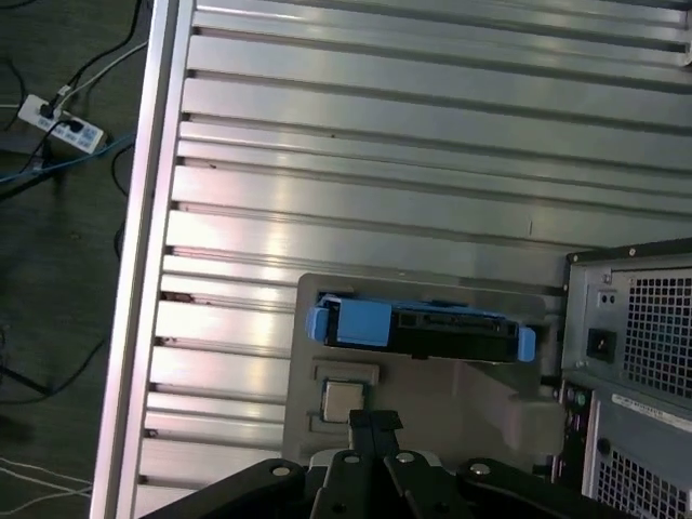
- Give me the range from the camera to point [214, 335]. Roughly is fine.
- About 15 inches.
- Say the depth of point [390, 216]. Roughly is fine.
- About 15 inches.
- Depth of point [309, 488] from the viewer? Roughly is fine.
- About 4 inches.
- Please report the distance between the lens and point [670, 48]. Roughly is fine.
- About 16 inches.
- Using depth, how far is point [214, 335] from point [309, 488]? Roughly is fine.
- About 11 inches.
